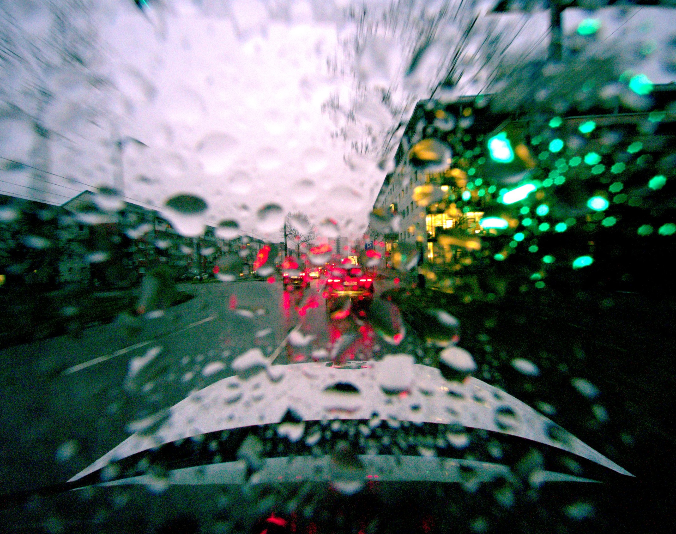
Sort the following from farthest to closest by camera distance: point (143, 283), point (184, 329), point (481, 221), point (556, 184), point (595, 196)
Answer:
point (143, 283)
point (595, 196)
point (481, 221)
point (184, 329)
point (556, 184)

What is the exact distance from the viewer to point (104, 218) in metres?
47.6

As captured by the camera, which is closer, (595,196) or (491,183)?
(491,183)

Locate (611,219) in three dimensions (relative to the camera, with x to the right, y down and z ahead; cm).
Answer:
(3307, -557, 3114)

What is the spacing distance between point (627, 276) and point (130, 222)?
2704 inches

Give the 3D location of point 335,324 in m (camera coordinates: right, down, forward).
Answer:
(-0.25, 1.99, 8.69)

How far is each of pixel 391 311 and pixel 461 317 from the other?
3063 mm

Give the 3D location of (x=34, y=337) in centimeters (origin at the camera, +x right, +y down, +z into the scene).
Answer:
(-703, 163, 577)

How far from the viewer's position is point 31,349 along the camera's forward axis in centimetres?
496

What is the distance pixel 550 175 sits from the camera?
392 centimetres

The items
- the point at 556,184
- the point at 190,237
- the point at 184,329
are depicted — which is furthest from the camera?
the point at 190,237

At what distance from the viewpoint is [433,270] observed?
31.5 metres

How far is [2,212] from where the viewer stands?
118 feet

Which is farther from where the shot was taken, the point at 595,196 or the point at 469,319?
the point at 595,196

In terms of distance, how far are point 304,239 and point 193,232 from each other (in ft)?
153

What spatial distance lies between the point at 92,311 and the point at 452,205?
1202cm

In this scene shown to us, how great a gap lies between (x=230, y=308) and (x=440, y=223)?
2288 cm

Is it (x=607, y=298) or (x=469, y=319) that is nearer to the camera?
(x=469, y=319)

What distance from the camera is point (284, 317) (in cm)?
793

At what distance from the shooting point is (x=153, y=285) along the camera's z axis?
1552 inches

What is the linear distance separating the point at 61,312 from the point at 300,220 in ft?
117

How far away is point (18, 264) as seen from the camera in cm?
3325

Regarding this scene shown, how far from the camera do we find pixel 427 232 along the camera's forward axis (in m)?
31.5
